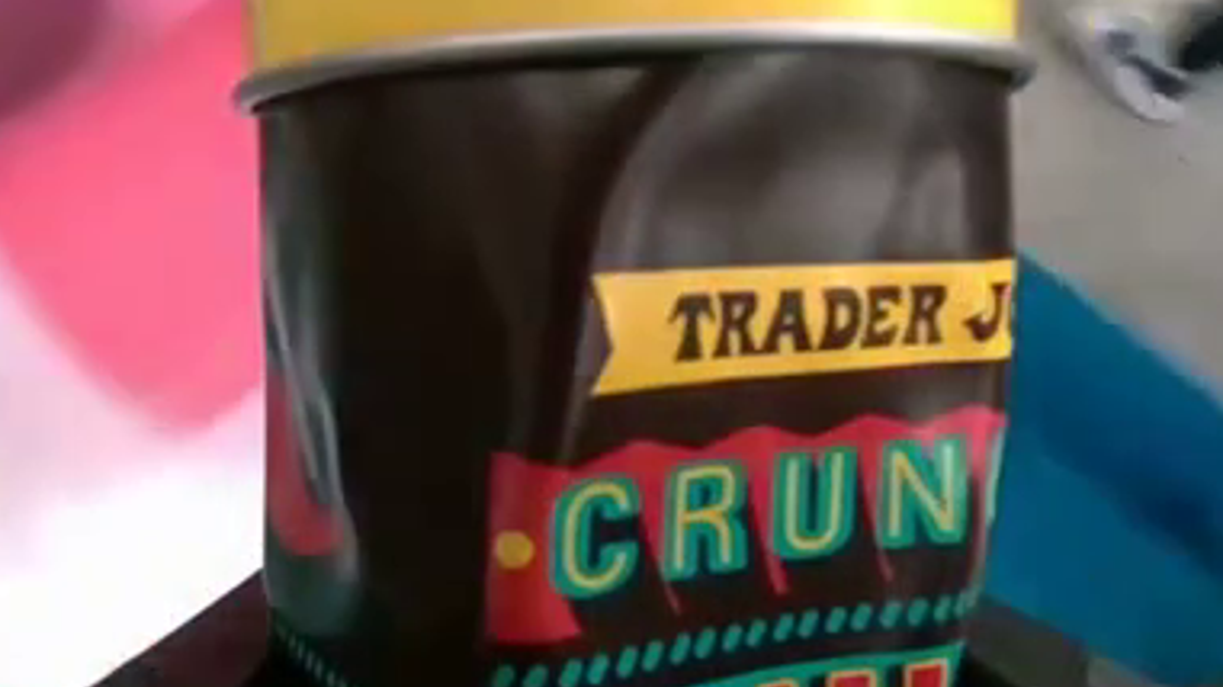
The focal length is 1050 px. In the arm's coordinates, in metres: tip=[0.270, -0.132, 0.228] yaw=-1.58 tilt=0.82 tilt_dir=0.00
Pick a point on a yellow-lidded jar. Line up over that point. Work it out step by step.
Yellow-lidded jar: pixel (640, 390)
Going straight down, the gripper lands at: (598, 567)
Error right in the picture ≈ -0.002 m
Error up in the picture ≈ -0.006 m, ignoring height (the point only appears above the landing spot because of the viewpoint)
Picture right, in the arm's axes = (cos(yaw), sin(yaw)) = (cos(-1.58), sin(-1.58)) = (-0.009, -1.000)
Picture up, in the arm's axes = (-sin(yaw), cos(yaw)) = (1.000, -0.009)
Move = error right · picture right + error up · picture up = -0.002 · (-0.009, -1.000) + (-0.006) · (1.000, -0.009) = (-0.006, 0.002) m
Target = tip + move = (0.270, -0.132) + (-0.006, 0.002) = (0.264, -0.130) m
Length of the move = √((-0.006)² + 0.002²) = 0.006 m
Lined up already (within 0.02 m)? 0.006 < 0.02, so yes
